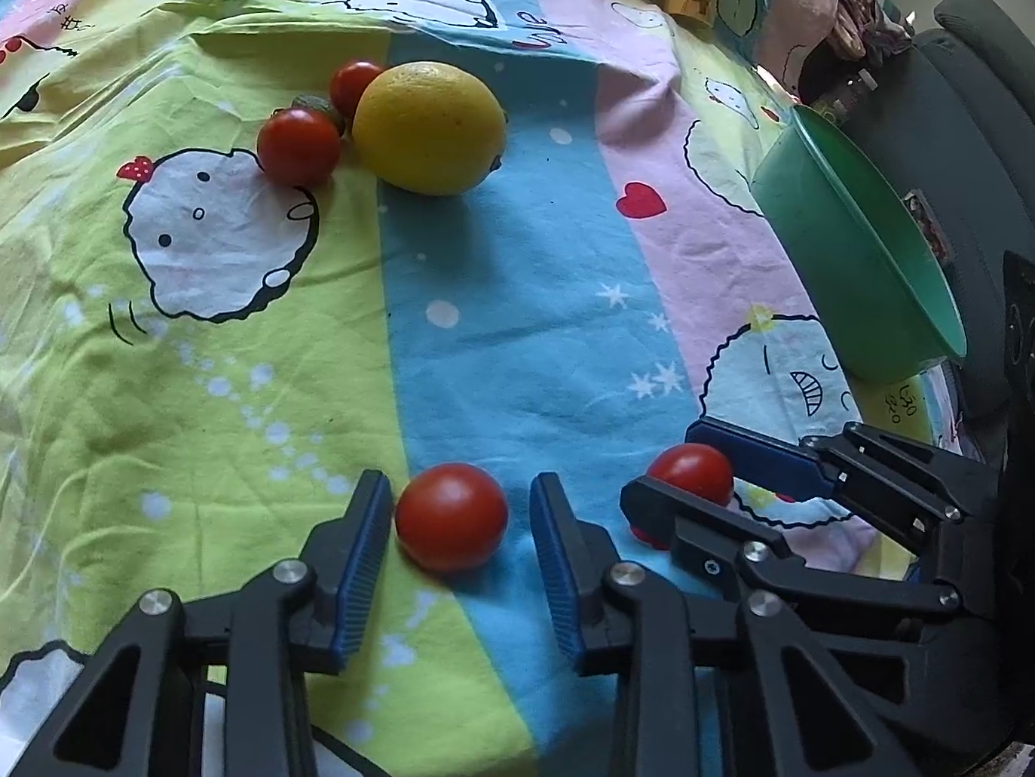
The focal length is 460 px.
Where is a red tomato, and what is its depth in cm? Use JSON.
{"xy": [451, 514], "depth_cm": 10.7}
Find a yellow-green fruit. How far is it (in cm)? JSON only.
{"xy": [427, 122], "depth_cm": 13.9}
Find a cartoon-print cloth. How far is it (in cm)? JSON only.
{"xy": [142, 360], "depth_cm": 10.2}
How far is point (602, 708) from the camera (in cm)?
8.5
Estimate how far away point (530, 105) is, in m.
0.217
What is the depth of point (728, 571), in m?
0.097
